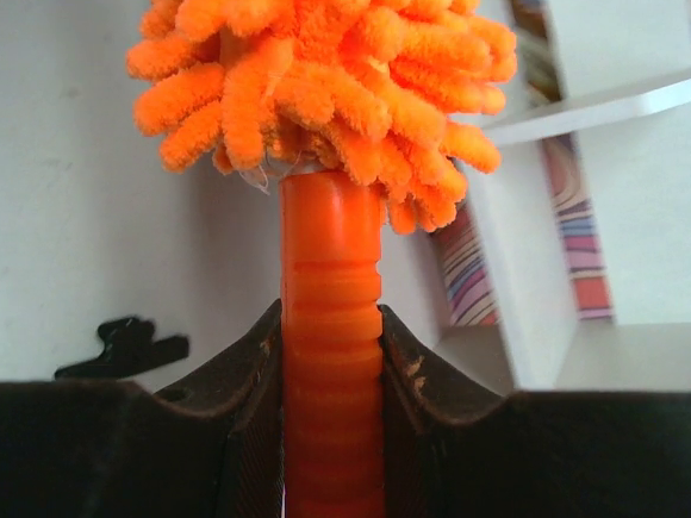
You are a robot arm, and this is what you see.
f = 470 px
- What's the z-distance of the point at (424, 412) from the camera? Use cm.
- About 6.6 cm from the camera.
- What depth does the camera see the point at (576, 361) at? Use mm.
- Roughly 366 mm.
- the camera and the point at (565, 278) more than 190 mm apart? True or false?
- True.
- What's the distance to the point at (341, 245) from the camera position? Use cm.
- 10.3 cm from the camera.
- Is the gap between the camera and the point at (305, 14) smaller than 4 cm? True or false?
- False.
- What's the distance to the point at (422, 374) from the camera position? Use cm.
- Somewhere near 8.9 cm.
